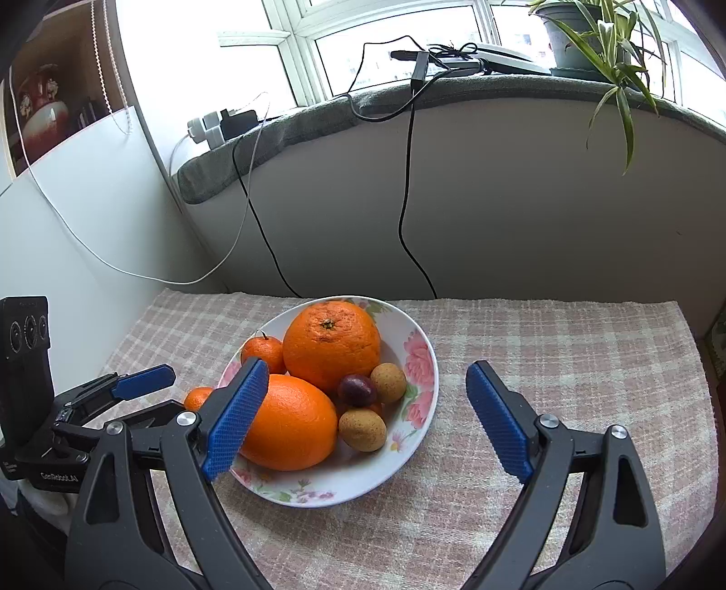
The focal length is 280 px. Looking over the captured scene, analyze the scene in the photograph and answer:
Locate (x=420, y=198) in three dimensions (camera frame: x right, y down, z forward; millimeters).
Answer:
(68, -108, 325)

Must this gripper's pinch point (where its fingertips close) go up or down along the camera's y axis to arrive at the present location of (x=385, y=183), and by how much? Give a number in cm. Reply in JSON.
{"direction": "up", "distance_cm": 16.4}

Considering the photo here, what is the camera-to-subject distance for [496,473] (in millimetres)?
132

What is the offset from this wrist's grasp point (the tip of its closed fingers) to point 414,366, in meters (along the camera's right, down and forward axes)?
(0.033, 0.019, 0.058)

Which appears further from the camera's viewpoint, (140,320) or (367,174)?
(140,320)

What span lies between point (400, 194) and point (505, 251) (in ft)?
0.506

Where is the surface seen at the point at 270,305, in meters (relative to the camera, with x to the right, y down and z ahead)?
(-0.117, 0.023, 0.332)

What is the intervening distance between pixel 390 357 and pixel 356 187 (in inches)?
8.96

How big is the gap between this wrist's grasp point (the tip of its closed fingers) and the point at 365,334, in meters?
0.059

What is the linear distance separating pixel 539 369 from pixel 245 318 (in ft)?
1.045

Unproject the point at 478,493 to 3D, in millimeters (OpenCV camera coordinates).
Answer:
(70, 127, 126)

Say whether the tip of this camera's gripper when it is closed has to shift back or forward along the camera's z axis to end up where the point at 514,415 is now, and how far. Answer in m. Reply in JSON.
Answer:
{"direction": "back", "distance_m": 0.057}

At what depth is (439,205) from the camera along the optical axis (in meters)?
0.323

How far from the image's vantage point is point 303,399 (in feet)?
0.491

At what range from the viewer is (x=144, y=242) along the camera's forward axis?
43.2 cm

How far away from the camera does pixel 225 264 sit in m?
0.561

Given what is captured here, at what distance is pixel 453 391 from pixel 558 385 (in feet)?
0.272

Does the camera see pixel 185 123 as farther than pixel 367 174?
Yes

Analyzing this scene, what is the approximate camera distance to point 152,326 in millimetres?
380

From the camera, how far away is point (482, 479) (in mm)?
133

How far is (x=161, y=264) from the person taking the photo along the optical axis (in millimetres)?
473

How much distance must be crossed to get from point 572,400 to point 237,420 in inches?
8.13

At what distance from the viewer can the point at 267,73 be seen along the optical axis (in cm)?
75.2

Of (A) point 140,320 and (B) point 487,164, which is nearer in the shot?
(B) point 487,164

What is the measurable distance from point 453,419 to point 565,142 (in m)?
0.302

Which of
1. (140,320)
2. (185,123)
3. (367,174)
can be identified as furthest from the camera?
(185,123)

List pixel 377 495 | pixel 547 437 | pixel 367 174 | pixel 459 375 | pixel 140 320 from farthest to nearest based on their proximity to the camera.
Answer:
1. pixel 140 320
2. pixel 367 174
3. pixel 459 375
4. pixel 377 495
5. pixel 547 437
